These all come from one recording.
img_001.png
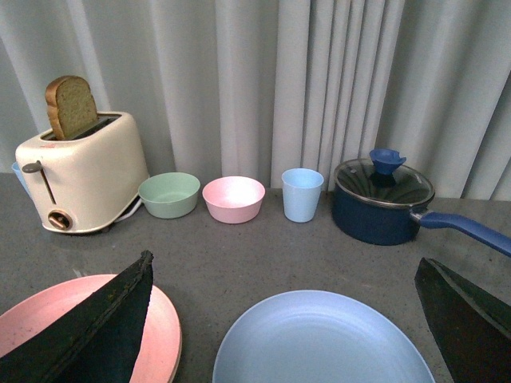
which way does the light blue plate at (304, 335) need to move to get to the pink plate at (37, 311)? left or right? left
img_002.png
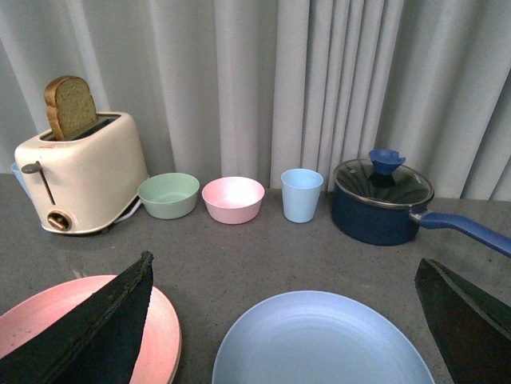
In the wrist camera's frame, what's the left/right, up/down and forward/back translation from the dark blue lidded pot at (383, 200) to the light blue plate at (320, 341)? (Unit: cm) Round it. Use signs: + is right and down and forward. (-12, +17, -12)
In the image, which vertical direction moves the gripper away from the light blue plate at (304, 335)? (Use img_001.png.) up
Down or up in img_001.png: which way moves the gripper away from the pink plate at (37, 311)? up
